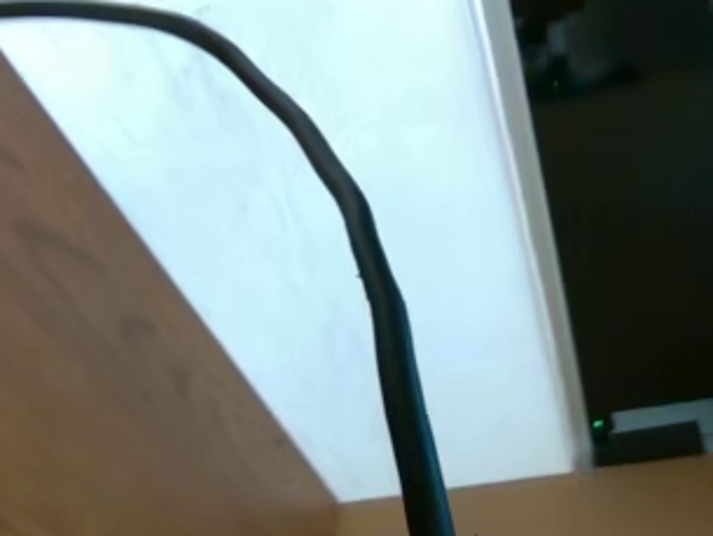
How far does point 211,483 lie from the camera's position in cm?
79.9

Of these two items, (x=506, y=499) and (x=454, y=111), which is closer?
(x=454, y=111)

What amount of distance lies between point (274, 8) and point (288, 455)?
2.009ft

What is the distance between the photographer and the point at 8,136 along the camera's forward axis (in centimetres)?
60.2

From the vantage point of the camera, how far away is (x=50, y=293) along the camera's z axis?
61.6cm

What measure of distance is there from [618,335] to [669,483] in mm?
218

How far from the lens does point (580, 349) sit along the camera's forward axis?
39.19 inches

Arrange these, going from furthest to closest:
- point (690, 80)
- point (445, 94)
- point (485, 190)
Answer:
point (690, 80) > point (485, 190) > point (445, 94)

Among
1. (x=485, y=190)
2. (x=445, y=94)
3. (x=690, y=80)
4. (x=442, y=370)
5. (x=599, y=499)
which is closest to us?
(x=445, y=94)

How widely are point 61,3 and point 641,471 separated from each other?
34.94 inches

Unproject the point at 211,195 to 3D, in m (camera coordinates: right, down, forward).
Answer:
(-0.128, -0.064, 0.707)

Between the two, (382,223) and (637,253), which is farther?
(637,253)

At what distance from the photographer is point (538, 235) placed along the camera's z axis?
0.733 metres

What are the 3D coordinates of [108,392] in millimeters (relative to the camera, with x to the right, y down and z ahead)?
(-208, 106, 664)

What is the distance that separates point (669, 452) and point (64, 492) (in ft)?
2.631

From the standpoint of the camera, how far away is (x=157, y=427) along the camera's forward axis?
723 mm

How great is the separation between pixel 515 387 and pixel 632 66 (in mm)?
394

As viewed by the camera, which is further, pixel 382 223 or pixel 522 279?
pixel 522 279

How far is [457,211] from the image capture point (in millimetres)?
707

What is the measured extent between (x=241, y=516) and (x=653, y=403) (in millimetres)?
622

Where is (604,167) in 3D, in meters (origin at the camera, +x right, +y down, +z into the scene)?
(0.272, -0.110, 0.815)

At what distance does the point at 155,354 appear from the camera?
0.740 m

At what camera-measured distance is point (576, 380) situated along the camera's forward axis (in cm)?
92.6
